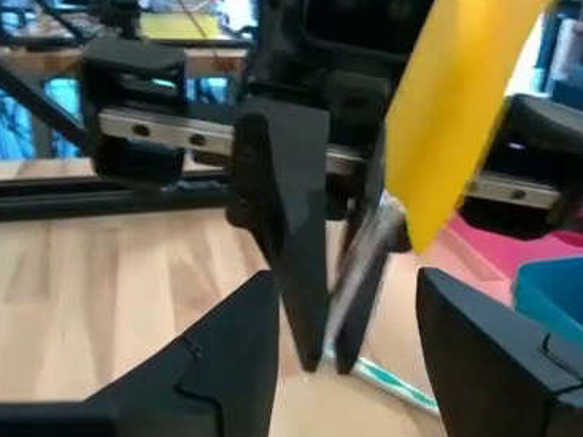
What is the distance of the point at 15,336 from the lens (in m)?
0.395

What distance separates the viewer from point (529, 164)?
7.47 inches

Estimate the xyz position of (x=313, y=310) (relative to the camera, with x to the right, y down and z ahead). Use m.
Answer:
(0.006, 0.024, 0.137)

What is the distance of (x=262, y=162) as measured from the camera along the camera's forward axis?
0.552ft

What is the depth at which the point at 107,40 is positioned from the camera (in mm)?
174

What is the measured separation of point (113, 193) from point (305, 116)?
0.473 meters

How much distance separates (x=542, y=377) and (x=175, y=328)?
1.227 ft

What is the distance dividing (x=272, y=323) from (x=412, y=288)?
0.405 m

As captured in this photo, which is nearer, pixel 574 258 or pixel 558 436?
pixel 558 436

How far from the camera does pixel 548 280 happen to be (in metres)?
0.397

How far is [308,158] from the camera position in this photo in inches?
6.27

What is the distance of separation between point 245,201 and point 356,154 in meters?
0.043

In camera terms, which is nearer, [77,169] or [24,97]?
[24,97]

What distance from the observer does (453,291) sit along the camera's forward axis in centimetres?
9.3

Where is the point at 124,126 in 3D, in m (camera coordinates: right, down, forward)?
(-0.058, -0.032, 0.182)

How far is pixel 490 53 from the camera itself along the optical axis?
6.5 centimetres

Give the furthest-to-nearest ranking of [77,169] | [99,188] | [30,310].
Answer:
[77,169]
[99,188]
[30,310]

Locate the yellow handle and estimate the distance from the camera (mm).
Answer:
[471, 69], 67 mm
